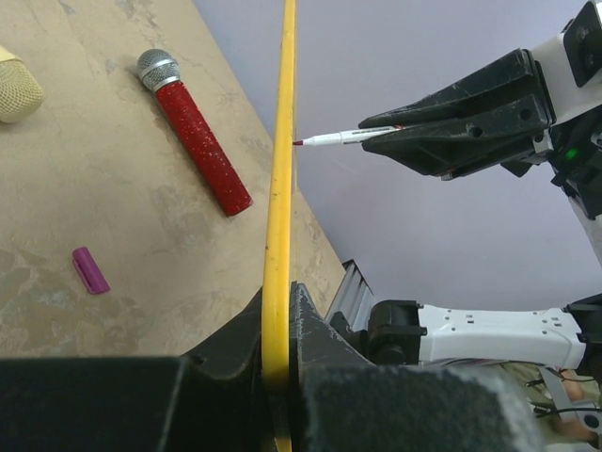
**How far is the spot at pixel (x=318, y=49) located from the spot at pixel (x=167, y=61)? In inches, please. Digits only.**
13.5

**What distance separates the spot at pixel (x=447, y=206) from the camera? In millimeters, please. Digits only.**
727

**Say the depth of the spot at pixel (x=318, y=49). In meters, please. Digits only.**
0.698

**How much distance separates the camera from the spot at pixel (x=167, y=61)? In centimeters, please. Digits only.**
44.9

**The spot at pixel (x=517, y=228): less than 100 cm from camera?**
yes

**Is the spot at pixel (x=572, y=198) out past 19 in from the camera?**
no

